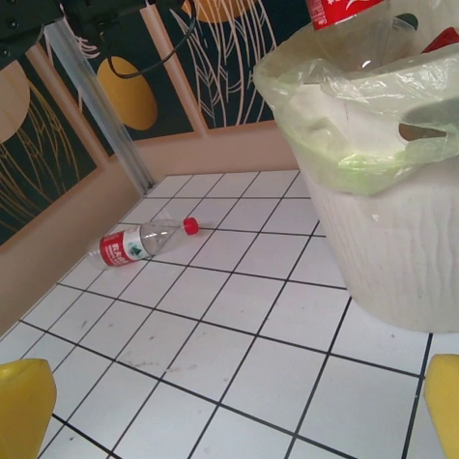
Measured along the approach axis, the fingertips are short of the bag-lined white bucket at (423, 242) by 0.223 meters.
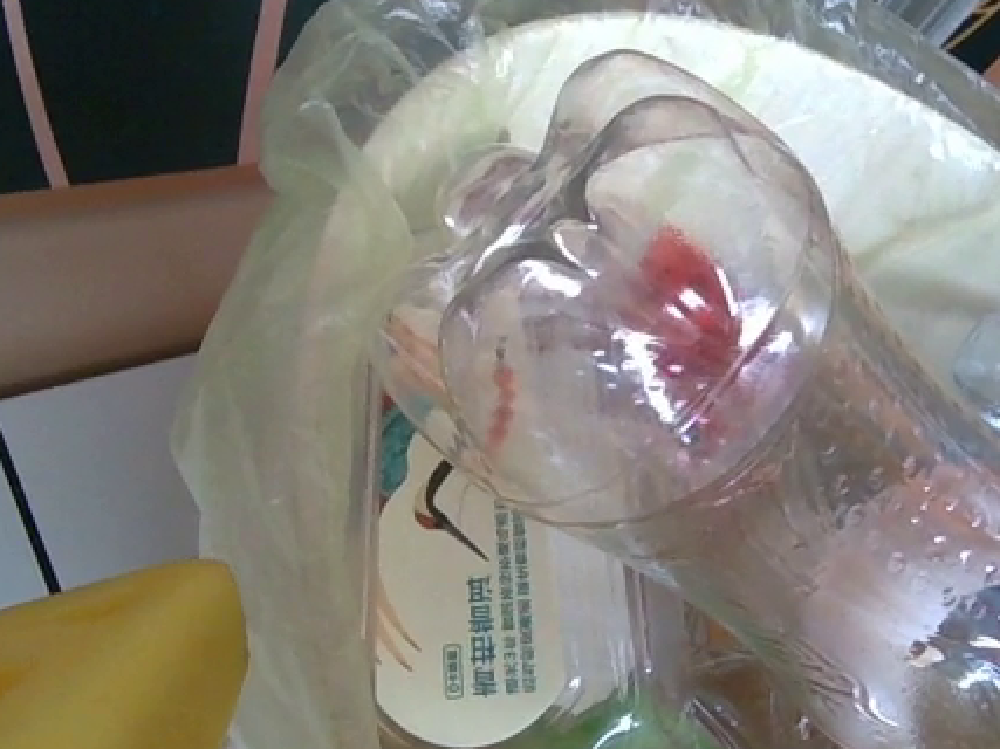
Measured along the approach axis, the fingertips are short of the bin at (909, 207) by 0.185 meters.
